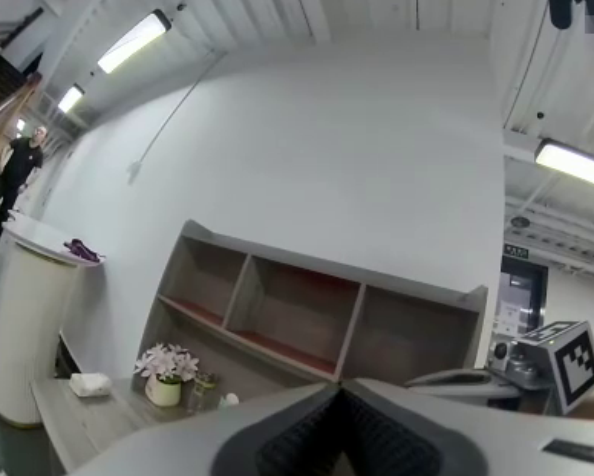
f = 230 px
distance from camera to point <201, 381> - 58.1 cm
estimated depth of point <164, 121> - 157.1 cm
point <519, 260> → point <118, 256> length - 421.9 cm
